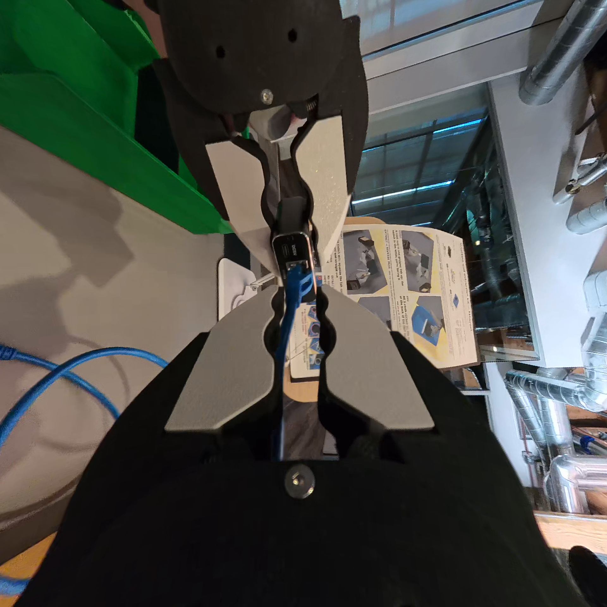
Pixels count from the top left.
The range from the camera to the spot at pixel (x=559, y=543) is 2075 millimeters.
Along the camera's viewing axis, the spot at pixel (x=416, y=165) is 4556 millimeters out.
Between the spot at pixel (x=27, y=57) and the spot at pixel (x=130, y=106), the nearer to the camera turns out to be the spot at pixel (x=27, y=57).
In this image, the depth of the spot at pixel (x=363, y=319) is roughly 102 millimeters.
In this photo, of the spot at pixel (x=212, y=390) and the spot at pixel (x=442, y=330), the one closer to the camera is the spot at pixel (x=212, y=390).
